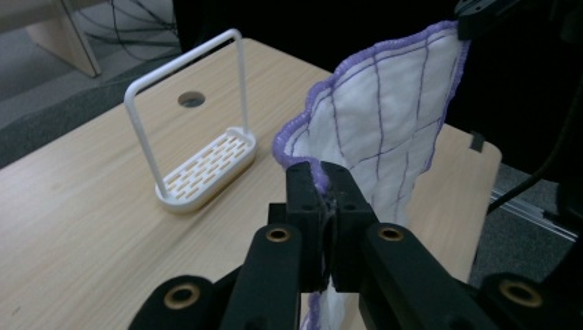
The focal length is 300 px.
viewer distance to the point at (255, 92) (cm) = 58
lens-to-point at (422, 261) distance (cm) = 6
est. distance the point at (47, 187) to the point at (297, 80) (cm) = 46
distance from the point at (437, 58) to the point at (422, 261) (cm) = 18
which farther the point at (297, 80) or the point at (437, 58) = point at (297, 80)
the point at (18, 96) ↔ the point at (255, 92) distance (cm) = 150
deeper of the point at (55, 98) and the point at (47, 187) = point at (55, 98)
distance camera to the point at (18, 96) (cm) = 141
